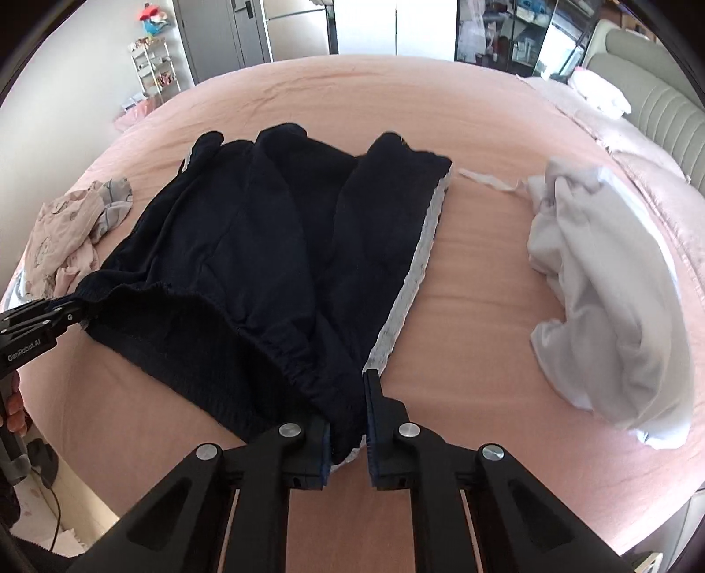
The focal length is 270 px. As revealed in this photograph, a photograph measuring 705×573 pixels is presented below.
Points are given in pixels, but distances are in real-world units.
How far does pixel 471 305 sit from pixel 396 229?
0.079 metres

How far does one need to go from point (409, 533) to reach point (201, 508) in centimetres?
12.5

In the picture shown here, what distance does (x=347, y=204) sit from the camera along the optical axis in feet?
0.683

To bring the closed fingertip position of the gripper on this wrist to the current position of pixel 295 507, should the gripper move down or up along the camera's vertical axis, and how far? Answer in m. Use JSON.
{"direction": "down", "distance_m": 0.080}

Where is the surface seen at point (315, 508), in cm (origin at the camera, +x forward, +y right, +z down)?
(12.2, -2.1, 11.6)

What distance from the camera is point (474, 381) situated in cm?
15.4

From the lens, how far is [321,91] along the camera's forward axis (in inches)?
18.46

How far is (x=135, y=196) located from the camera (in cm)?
31.2

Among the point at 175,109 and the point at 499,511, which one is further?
the point at 175,109

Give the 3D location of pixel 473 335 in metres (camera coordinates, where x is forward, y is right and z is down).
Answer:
(0.171, 0.082, 0.021)

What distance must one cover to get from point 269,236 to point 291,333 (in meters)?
0.087

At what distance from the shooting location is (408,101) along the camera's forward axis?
0.408 m

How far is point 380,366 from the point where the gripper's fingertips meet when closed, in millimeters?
33

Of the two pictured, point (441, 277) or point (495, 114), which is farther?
point (495, 114)

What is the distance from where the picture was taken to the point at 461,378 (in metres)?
0.157

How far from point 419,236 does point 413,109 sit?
352 millimetres

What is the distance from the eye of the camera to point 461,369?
0.524 feet

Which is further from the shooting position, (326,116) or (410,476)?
(326,116)

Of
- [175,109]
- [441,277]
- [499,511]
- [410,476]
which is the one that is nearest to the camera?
[499,511]

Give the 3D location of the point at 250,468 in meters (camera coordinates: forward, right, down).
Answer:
(0.061, -0.028, 0.045)

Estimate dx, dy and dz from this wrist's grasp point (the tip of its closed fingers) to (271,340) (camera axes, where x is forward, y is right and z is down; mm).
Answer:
(21, -48, -16)

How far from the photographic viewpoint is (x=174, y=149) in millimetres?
391

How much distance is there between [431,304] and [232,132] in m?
0.461

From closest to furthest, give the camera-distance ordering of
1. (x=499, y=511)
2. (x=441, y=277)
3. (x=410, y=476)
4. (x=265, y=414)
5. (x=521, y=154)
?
(x=499, y=511)
(x=410, y=476)
(x=265, y=414)
(x=441, y=277)
(x=521, y=154)

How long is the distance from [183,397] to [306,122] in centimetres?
42.2

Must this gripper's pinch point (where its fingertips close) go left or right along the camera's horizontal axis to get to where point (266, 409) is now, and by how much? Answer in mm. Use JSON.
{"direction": "left", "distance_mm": 51}

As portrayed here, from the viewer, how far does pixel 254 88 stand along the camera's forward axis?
56.1cm
